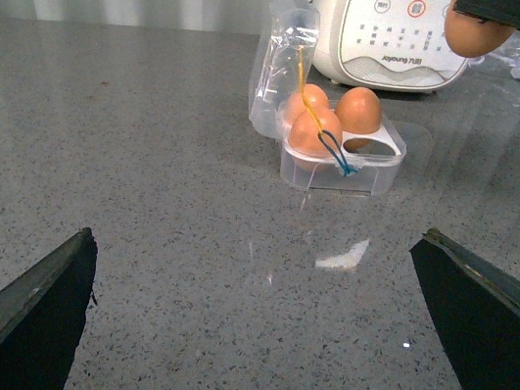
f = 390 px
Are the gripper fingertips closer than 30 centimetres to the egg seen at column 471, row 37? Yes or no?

Yes.

